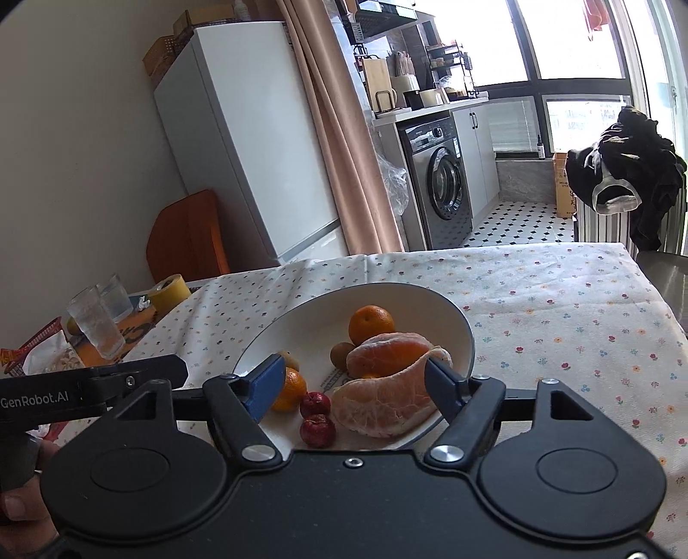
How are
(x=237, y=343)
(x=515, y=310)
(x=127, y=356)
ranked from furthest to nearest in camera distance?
(x=127, y=356) → (x=237, y=343) → (x=515, y=310)

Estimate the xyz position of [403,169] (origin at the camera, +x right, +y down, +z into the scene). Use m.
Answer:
(0.235, -0.538, 1.427)

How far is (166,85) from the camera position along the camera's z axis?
3.066 ft

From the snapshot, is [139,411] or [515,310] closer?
[139,411]

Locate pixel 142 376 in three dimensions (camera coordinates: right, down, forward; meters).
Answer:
(-0.097, 0.042, 0.120)

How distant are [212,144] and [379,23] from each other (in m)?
1.518

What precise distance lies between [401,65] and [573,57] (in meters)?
1.381

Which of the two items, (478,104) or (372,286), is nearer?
(372,286)

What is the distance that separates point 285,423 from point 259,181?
35.20 inches

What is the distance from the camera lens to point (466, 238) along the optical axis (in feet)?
6.669

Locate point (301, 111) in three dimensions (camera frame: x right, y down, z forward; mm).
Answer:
(-192, -634, 1048)

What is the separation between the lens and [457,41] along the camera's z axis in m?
1.964

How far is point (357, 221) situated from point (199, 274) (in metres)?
0.656

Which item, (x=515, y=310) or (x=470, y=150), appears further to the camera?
(x=470, y=150)

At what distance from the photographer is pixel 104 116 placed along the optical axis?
905 mm

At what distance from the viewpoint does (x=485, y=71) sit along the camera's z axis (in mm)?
2068

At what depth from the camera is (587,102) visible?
5.416 ft

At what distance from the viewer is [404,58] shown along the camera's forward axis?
2088 millimetres

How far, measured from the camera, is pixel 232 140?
878mm

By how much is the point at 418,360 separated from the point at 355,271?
9.99 inches

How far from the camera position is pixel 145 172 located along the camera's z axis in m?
1.115

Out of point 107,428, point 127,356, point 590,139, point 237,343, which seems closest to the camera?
point 107,428

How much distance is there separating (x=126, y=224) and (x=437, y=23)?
277.8cm
